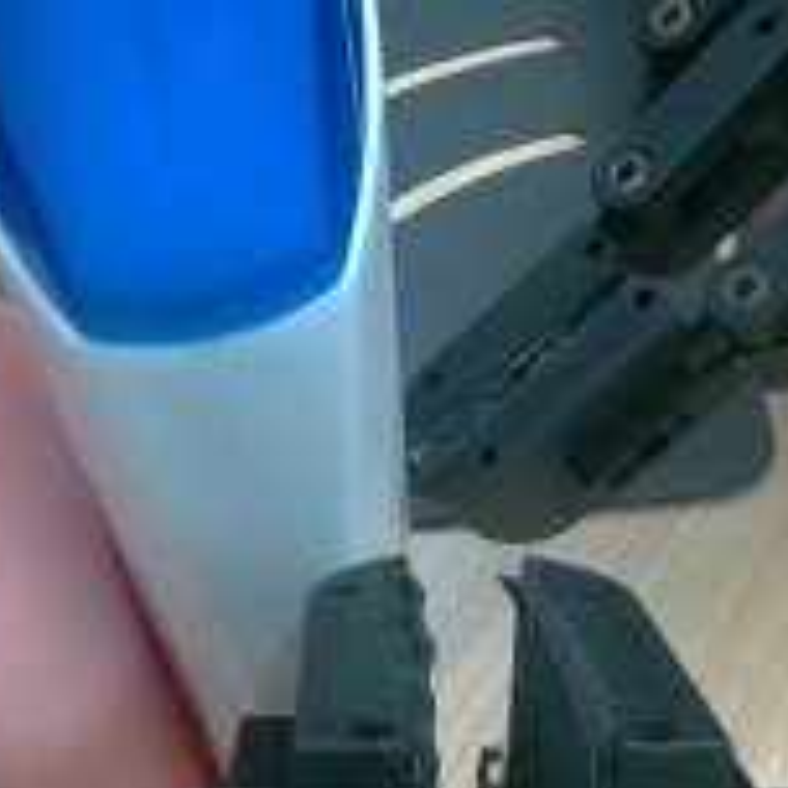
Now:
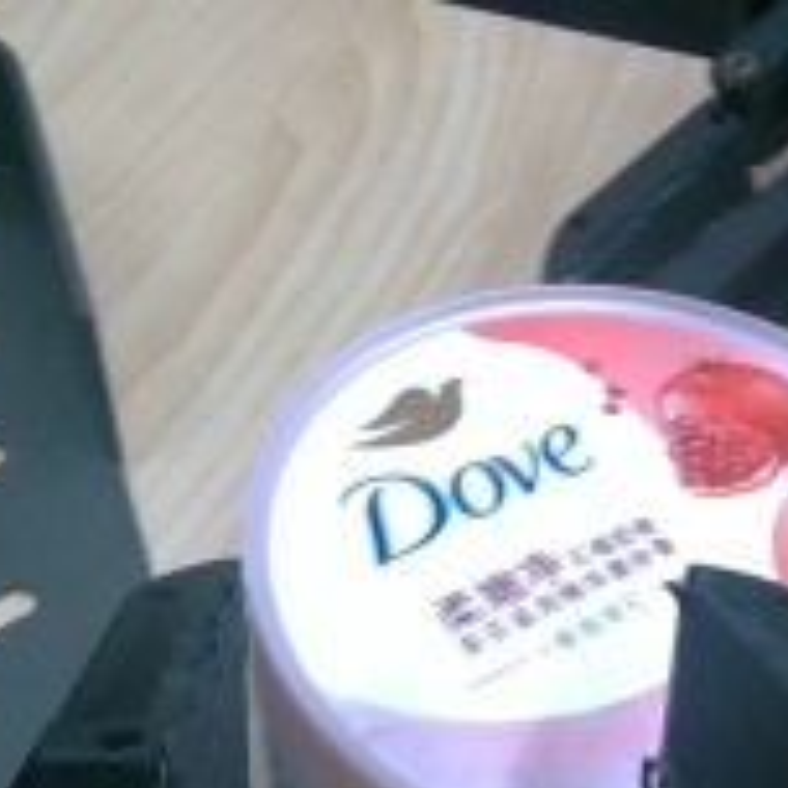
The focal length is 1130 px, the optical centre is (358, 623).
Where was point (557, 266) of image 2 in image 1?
moved
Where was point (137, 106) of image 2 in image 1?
out of view
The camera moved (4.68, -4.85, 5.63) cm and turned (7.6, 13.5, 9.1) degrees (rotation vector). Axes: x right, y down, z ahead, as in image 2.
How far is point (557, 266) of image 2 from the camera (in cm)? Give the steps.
Same point in image 1: it moved, so can't triangulate
Estimated depth ~ 18.8 cm
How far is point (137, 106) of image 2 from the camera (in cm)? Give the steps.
Same point in image 1: out of view, so can't triangulate
Estimated depth ~ 32.9 cm
